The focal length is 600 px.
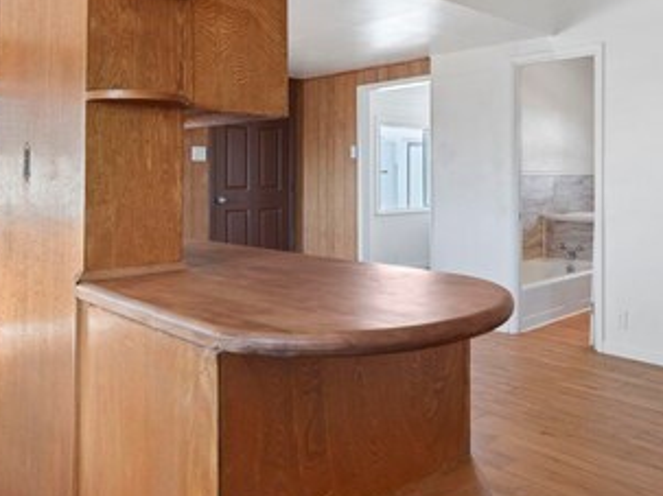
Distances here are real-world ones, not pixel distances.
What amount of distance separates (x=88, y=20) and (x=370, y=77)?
14.2 feet

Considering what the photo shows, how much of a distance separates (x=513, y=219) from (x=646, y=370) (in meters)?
1.44

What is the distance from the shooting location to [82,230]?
1.57 meters

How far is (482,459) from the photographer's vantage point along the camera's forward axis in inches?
101

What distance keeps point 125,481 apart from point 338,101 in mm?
5029

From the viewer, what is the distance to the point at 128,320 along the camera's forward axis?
136 cm

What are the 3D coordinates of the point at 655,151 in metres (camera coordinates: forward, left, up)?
(3.62, -2.11, 0.63)

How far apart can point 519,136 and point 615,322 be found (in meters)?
1.55

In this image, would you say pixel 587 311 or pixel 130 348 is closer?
pixel 130 348

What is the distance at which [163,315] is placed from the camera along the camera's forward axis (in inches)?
46.0

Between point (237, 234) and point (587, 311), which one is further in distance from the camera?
point (237, 234)

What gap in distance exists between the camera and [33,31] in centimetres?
190

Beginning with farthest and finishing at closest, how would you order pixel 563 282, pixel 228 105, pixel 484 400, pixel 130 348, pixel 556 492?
pixel 563 282, pixel 484 400, pixel 556 492, pixel 228 105, pixel 130 348

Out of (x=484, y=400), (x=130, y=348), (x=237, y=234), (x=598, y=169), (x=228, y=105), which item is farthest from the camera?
(x=237, y=234)

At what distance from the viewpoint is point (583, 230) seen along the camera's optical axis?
5744 millimetres

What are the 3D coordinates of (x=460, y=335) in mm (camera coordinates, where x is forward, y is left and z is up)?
(1014, -226, -148)

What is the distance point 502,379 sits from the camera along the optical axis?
3.59 meters

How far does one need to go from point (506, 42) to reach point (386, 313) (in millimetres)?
3873

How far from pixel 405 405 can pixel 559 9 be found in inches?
145

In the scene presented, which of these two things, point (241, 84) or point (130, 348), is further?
point (241, 84)

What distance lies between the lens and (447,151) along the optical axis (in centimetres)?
489

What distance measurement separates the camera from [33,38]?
6.22ft

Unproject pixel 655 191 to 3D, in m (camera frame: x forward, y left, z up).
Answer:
(3.65, -2.12, 0.37)
